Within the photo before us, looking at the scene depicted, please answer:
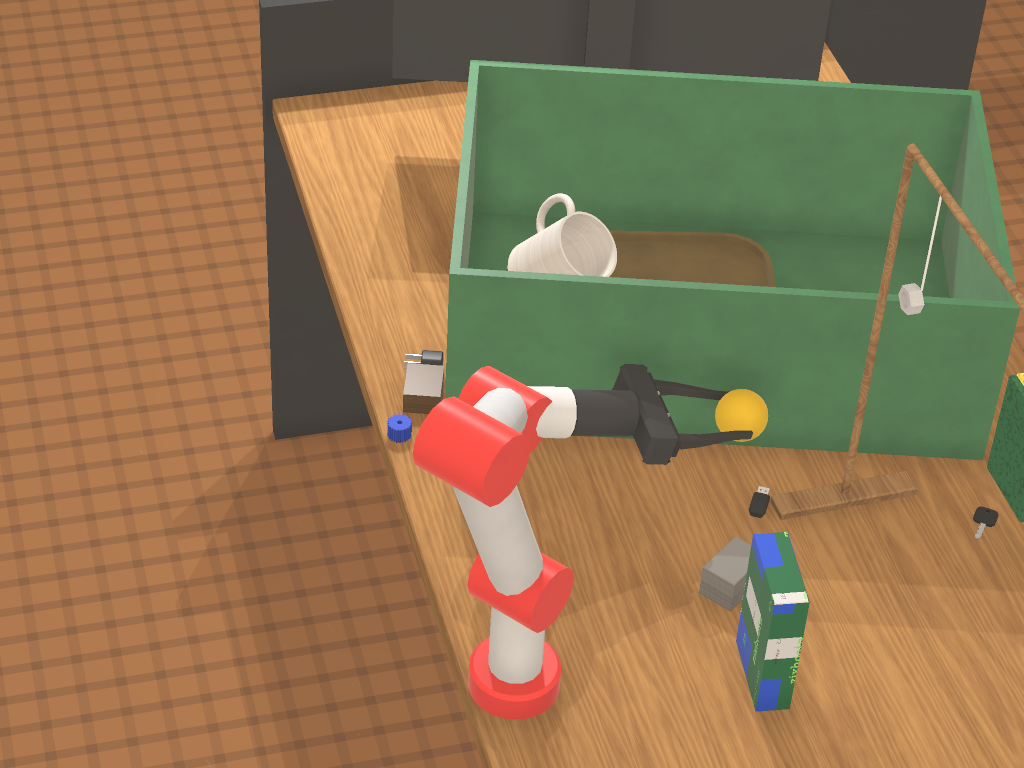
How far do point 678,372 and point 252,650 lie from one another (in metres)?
0.893

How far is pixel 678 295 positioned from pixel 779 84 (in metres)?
0.408

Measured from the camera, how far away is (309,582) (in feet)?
10.695

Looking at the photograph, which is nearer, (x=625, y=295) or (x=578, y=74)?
(x=625, y=295)

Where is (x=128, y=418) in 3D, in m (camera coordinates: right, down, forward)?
(-0.569, 0.051, 3.491)

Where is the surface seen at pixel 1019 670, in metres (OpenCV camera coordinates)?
(0.514, 0.290, 2.383)

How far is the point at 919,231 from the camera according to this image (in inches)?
113.92

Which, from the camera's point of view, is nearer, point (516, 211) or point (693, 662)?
point (693, 662)

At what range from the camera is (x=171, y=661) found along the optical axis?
10.306 ft

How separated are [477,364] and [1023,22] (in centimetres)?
220.7

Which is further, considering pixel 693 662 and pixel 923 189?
pixel 923 189

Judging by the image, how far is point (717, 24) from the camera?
2876mm

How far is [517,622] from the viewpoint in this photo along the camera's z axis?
7.334 feet

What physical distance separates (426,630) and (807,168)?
84.4 centimetres

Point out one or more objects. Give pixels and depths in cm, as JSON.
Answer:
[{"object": "nut", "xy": [911, 299], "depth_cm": 227.1}, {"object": "box", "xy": [772, 621], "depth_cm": 223.8}]

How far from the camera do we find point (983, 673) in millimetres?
2378

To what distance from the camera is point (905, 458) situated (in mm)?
2610

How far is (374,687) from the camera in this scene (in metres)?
3.123
